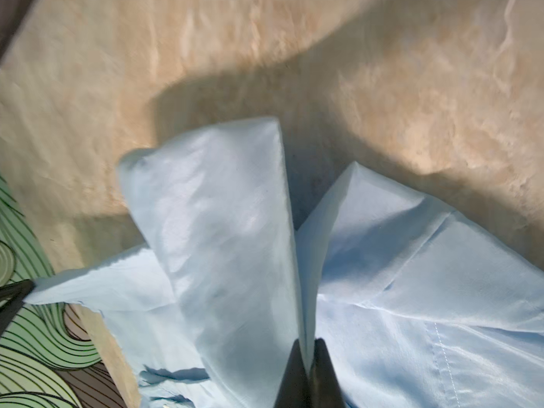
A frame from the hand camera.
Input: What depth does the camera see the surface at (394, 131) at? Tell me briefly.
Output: The depth of the surface at (394, 131) is 16.4 cm.
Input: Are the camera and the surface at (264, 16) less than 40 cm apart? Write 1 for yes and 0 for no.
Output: 1
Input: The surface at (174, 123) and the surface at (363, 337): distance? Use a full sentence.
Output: Taking depth into account, the surface at (174, 123) and the surface at (363, 337) are 25.8 cm apart.
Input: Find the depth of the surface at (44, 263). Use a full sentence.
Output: The z-distance from the camera to the surface at (44, 263) is 62.3 cm.
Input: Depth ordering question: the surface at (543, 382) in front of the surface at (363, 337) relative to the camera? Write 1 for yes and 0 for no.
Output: 1
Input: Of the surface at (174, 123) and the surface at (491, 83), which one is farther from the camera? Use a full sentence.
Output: Ranking the surface at (491, 83) and the surface at (174, 123) by depth, the farther comes out as the surface at (174, 123).
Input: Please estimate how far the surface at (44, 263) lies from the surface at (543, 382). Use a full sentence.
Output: The Euclidean distance from the surface at (44, 263) to the surface at (543, 382) measures 80.7 cm.
